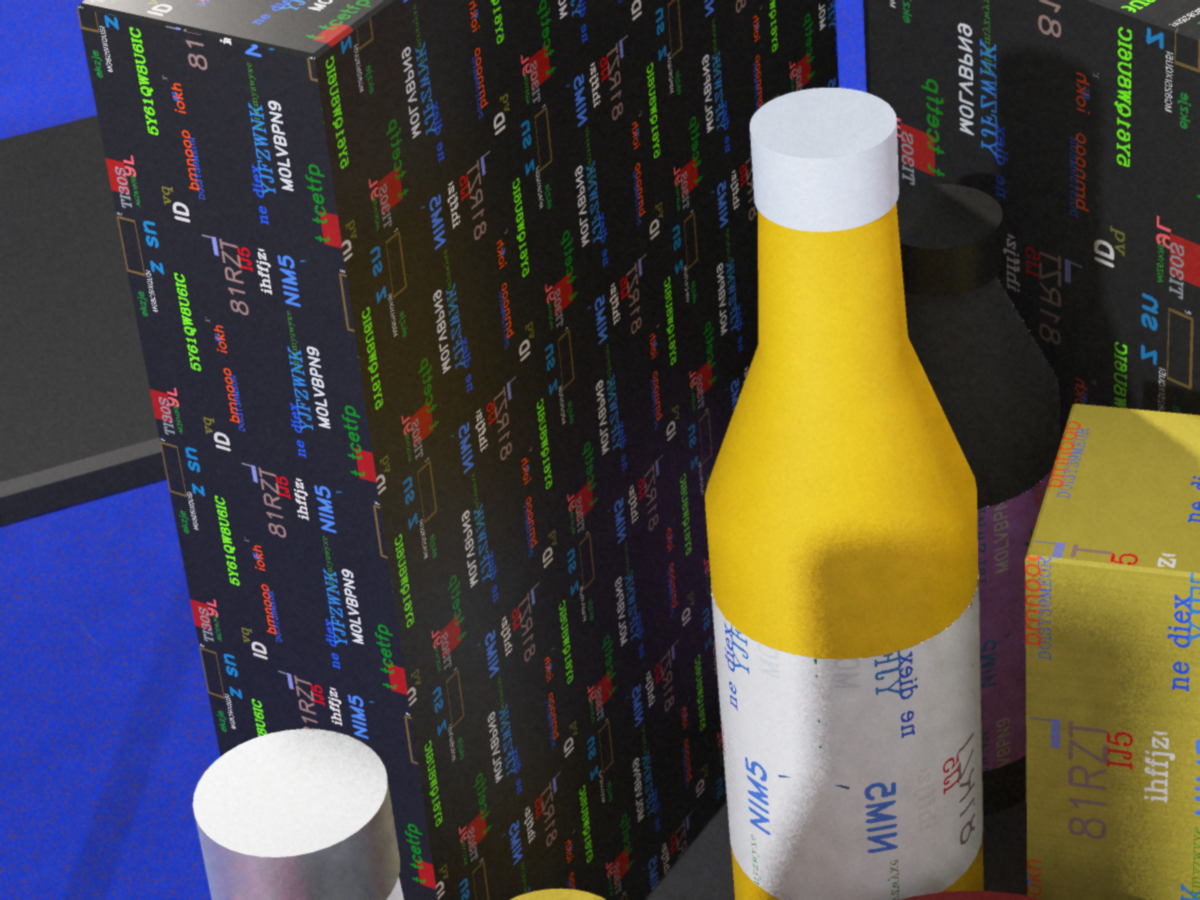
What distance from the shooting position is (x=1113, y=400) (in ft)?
2.59

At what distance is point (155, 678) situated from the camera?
2.41 metres

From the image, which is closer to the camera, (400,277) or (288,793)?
(288,793)

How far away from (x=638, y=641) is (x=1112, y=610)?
0.411 feet

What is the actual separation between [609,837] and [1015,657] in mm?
111

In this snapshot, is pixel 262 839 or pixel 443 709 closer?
pixel 262 839

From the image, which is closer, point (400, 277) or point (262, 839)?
point (262, 839)

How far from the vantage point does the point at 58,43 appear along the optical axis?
3.31m

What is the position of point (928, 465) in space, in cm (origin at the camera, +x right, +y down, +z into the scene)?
(7.0, 0.3, 68.2)

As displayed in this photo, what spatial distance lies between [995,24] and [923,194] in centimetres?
4.4

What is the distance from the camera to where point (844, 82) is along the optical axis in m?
3.10

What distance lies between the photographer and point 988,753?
808mm

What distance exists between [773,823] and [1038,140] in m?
0.18

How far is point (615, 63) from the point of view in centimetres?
68.9

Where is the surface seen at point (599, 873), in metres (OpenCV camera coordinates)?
(0.000, 0.103, 0.777)

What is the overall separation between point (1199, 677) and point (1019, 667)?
0.10 meters

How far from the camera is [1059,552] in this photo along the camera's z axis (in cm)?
69.2

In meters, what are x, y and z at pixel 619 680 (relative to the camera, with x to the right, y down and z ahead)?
(0.005, 0.055, 0.761)

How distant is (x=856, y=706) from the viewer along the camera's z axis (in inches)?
27.55

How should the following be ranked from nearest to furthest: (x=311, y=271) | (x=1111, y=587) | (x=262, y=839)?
(x=262, y=839)
(x=311, y=271)
(x=1111, y=587)

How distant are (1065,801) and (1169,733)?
0.109 feet

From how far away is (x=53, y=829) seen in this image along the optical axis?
227.4 centimetres

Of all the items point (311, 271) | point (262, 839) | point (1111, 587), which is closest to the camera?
point (262, 839)
